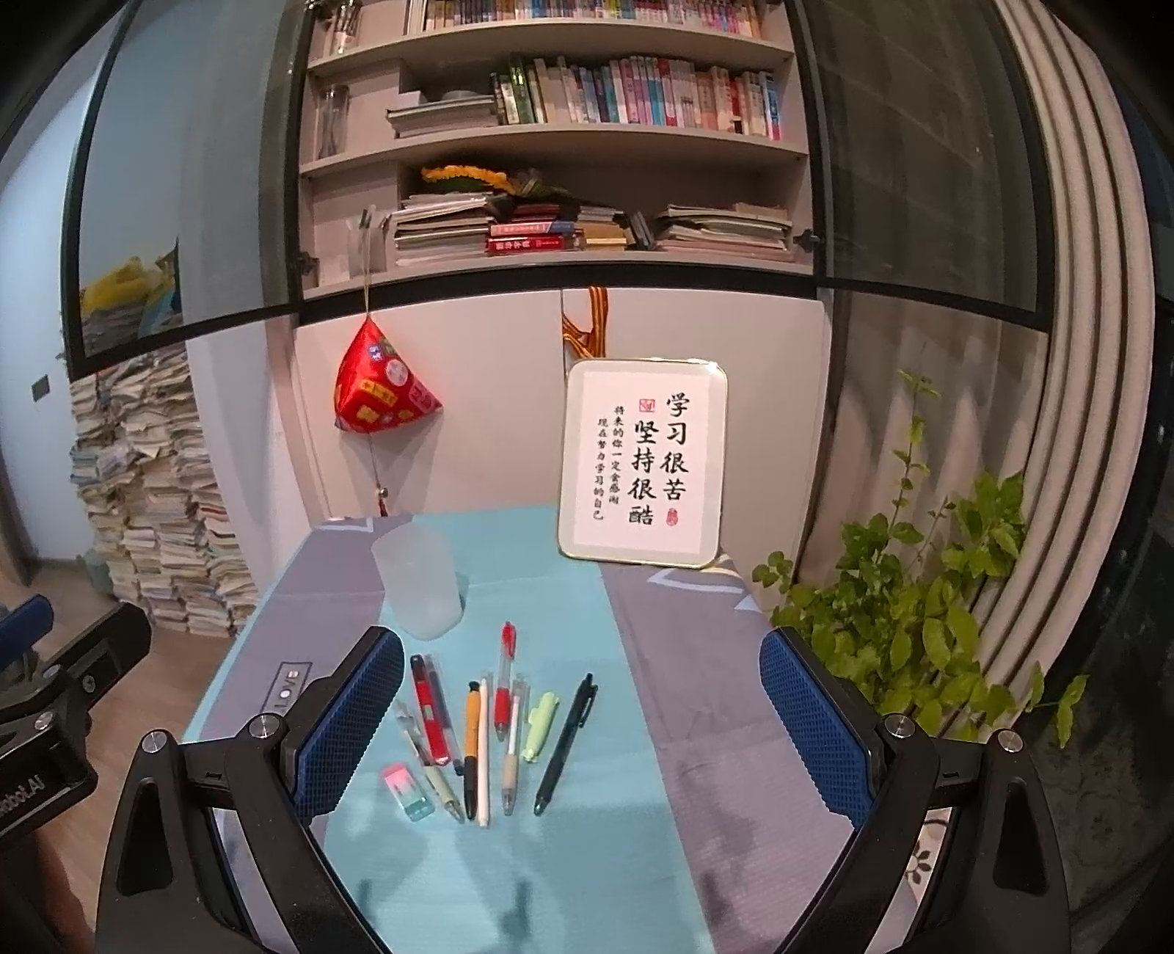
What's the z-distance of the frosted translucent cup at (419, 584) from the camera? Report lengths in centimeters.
39.7
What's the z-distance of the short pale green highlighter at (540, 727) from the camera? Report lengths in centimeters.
32.0
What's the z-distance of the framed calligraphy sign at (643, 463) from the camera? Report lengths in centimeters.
52.2
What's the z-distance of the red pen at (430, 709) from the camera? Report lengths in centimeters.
33.6
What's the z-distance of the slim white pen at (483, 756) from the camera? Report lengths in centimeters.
29.6
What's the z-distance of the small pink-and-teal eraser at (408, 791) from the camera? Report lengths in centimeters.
25.9
